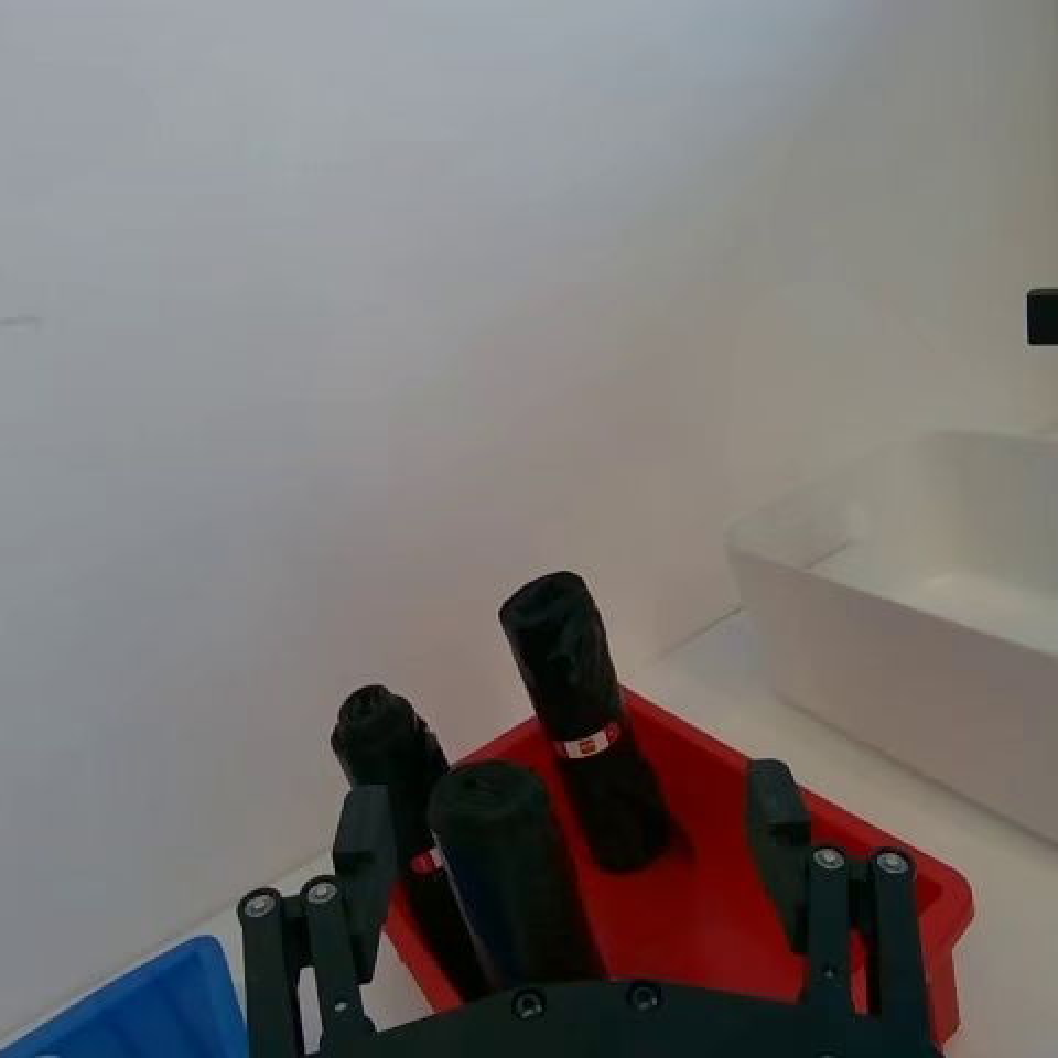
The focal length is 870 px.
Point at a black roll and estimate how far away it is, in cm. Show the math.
Pixel: (512, 869)
Endpoints: (456, 895), (569, 858)
Apparent size = sqrt((569 - 456)^2 + (895 - 858)^2) = 119 px
Physical size ≈ 3.9 cm
Depth = focal length * physical size / apparent size = 870 * 3.9 / 119 = 28.5 cm
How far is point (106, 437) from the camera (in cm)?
44.4
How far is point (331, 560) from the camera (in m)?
0.512
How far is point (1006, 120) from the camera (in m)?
0.723
